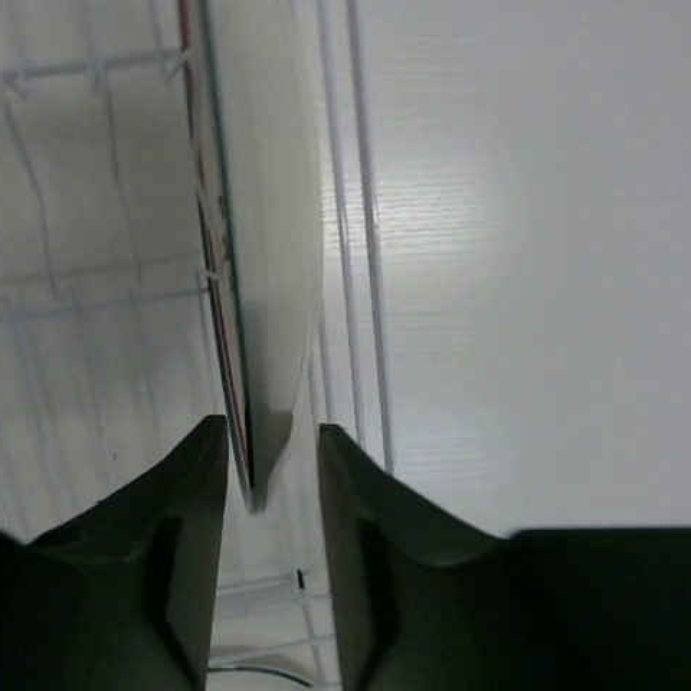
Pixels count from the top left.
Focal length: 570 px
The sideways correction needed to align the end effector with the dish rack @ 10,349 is 5 in left.
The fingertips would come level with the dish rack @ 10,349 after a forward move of 5 in.
